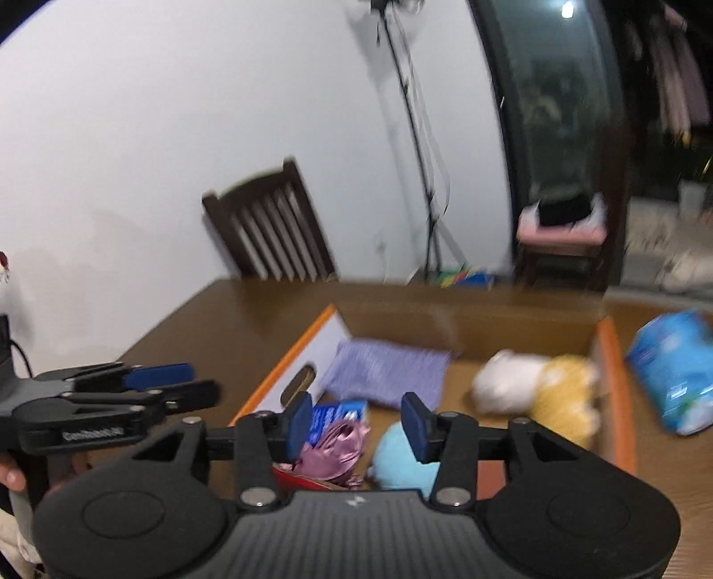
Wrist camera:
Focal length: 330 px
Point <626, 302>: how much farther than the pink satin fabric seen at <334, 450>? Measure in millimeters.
111 millimeters
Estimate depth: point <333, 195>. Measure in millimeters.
1289 millimeters
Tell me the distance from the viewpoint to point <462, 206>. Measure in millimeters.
1630 millimeters
